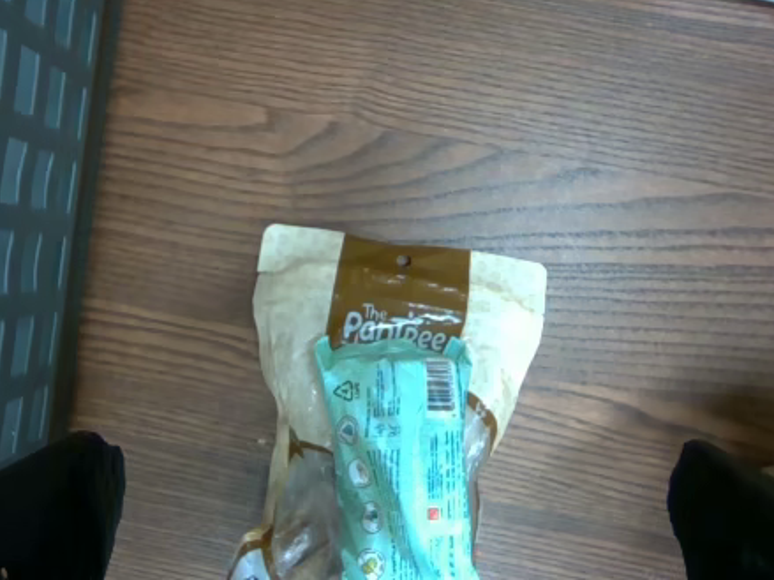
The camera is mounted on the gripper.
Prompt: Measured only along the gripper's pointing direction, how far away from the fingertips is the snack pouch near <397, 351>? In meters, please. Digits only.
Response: 0.159

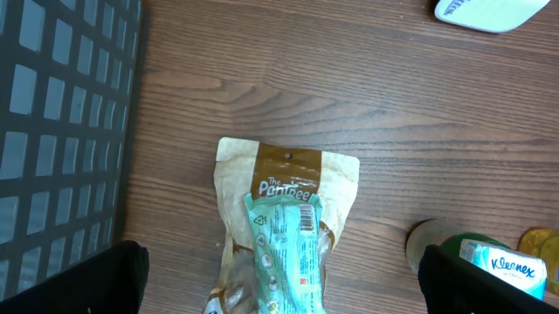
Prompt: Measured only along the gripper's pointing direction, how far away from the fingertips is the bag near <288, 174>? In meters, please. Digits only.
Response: 0.183

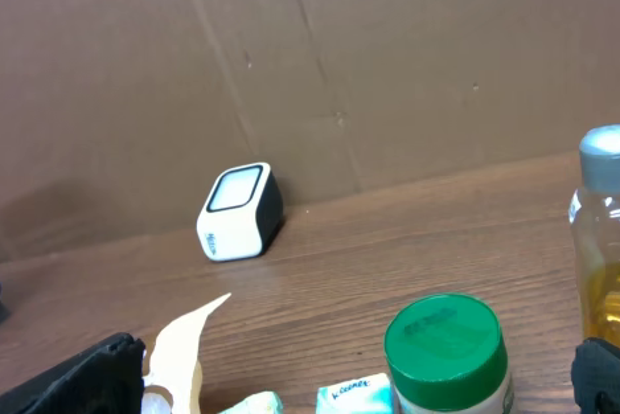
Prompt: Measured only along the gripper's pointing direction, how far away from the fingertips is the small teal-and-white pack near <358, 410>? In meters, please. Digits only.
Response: 0.124

